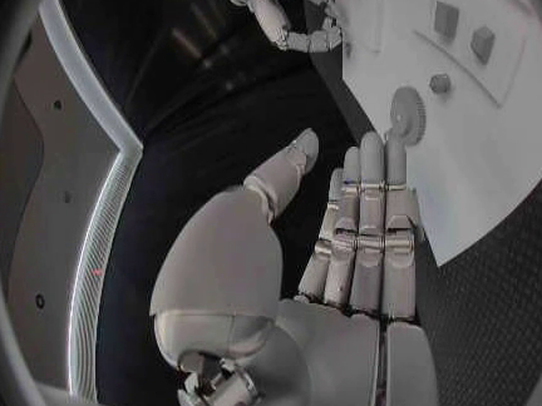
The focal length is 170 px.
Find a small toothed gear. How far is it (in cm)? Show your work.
Pixel: (408, 112)
Edges: (408, 87), (408, 144)
Span in the image = 144 - 87 = 57 px
Physical span: about 5.9 cm
Distance = focal length * physical span / span in the image = 170 * 5.9 / 57 = 17.6 cm
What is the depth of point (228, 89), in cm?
126.3
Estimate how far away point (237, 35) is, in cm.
97.3
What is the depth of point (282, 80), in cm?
123.5
